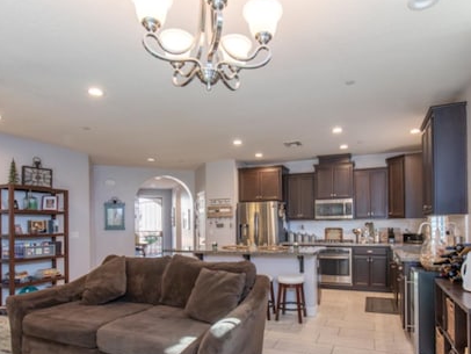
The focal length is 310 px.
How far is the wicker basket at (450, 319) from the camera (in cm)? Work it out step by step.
Edge pixels: (450, 299), (450, 340)
Actual size ≈ 31.2 cm
Size in the image = 340 - 299 = 41 px
Depth = focal length * actual size / size in the image = 310 * 31.2 / 41 = 235.9 cm
